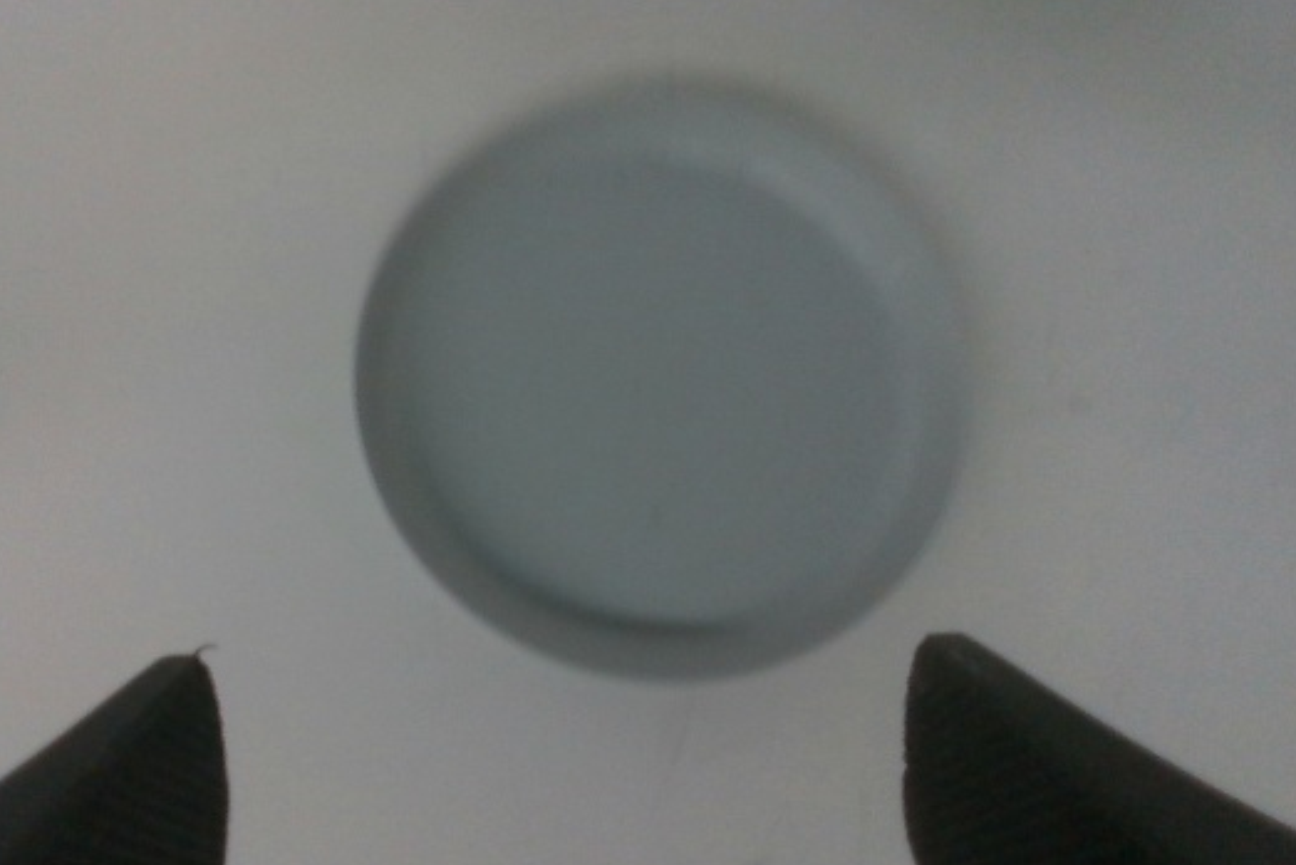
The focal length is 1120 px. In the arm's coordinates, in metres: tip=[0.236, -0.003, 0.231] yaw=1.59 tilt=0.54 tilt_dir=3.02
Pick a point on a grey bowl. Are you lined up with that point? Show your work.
Grey bowl: pixel (657, 400)
Going straight down, the gripper lands at: (494, 649)
Offset right in the picture: about 0.052 m
Offset up in the picture: about 0.073 m
Picture right, in the arm's axes = (cos(yaw), sin(yaw)) = (cos(1.59), sin(1.59)) = (-0.019, 1.000)
Picture up, in the arm's axes = (-sin(yaw), cos(yaw)) = (-1.000, -0.019)
Move = offset right * picture right + offset up * picture up = 0.052 * (-0.019, 1.000) + 0.073 * (-1.000, -0.019) = (-0.074, 0.051) m
New position = tip + move = (0.236, -0.003) + (-0.074, 0.051) = (0.162, 0.048) m
Distance to move = sqrt((-0.074)^2 + 0.051^2) = 0.090 m
Lined up (within 0.02 m)? 0.090 >= 0.02, so no
